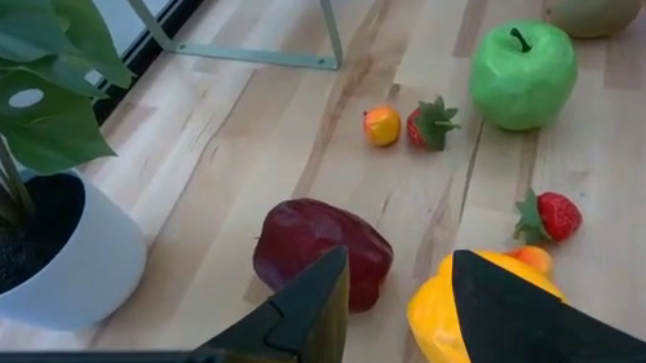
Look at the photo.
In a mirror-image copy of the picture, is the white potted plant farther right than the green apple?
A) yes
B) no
A)
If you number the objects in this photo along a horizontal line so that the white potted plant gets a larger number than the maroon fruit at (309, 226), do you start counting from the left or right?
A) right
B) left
A)
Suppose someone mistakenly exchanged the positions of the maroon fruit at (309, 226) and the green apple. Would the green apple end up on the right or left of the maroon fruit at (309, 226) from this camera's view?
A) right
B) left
B)
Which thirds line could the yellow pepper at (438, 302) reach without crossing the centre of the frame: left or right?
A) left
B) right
B)
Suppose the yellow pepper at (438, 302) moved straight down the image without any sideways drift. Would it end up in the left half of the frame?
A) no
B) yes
A)
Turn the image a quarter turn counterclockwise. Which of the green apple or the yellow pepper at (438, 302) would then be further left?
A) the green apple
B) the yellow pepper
A)
